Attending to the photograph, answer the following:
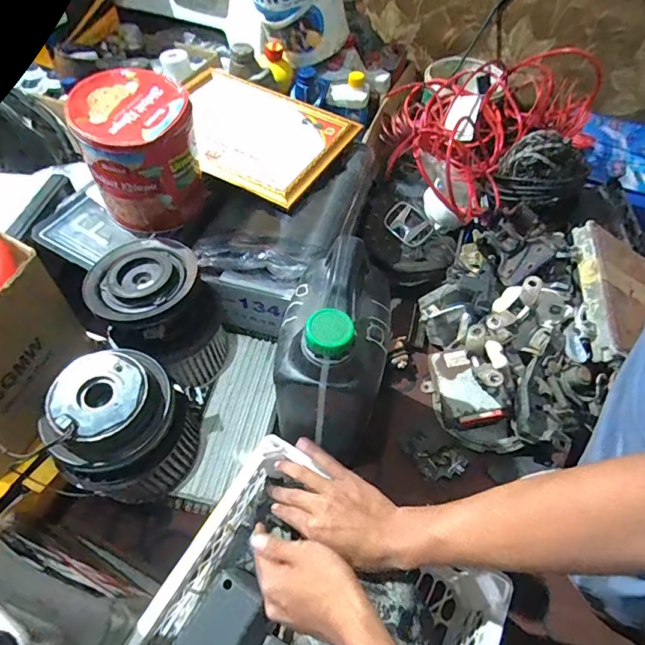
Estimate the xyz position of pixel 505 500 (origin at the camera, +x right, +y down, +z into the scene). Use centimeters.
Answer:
(16.1, 15.6, 38.5)

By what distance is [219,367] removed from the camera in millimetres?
688

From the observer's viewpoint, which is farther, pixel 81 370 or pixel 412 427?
pixel 412 427

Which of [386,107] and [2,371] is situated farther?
[386,107]

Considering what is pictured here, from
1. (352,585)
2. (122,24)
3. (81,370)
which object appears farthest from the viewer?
(122,24)

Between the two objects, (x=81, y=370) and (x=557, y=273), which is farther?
(x=557, y=273)

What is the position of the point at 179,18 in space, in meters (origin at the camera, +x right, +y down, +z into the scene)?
(-0.336, -0.714, 1.031)

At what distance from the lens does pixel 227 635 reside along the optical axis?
472 mm

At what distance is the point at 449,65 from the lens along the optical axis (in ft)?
3.163

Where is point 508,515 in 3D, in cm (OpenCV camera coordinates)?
(16.0, 16.6, 37.8)

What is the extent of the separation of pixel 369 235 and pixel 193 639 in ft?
2.091

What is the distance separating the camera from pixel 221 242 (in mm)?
661

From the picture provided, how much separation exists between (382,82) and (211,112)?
0.374m

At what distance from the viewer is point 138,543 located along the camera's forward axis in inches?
23.56

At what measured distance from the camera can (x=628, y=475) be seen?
0.322 metres

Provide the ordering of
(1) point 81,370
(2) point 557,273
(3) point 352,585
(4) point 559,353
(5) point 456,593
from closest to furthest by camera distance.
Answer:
1. (3) point 352,585
2. (1) point 81,370
3. (5) point 456,593
4. (4) point 559,353
5. (2) point 557,273

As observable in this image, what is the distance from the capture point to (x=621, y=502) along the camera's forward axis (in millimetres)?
321

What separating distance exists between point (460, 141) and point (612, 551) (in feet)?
2.387

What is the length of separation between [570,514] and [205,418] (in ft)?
1.539

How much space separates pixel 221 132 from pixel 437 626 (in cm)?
79.0

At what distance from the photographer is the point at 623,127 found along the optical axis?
0.974 m

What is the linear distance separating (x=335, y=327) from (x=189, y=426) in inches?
12.76

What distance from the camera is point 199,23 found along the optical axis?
1.023 metres
